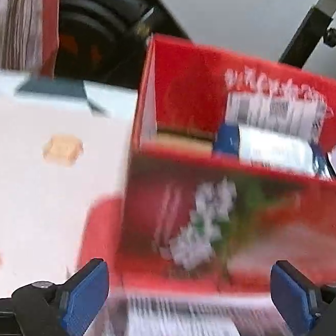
Between the spot at pixel (267, 111) and the white label at (186, 335), what's closest to the camera?
=> white label at (186, 335)
Between the red open box at (278, 235) and the spot at pixel (295, 124), what's closest to the camera?
=> red open box at (278, 235)
Between the spot at pixel (286, 81) and the spot at pixel (1, 296), what's closest to the camera?
=> spot at pixel (1, 296)
Between the spot at pixel (251, 106) and the spot at pixel (171, 308), what's closest to the camera?
=> spot at pixel (171, 308)
